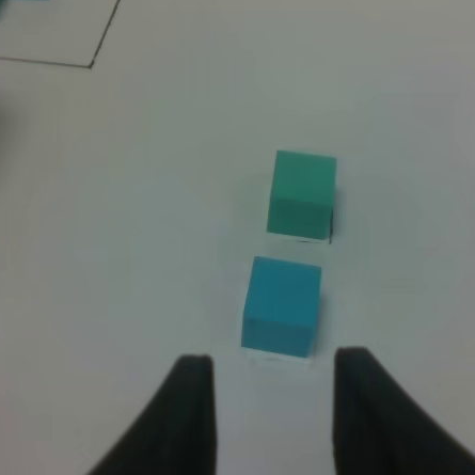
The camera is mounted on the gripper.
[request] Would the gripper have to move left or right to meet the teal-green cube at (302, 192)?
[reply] right
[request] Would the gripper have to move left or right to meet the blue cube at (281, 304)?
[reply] right
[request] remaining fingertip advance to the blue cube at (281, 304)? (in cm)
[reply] around 21.7 cm
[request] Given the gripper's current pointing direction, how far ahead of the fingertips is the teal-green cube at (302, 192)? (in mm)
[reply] around 288 mm
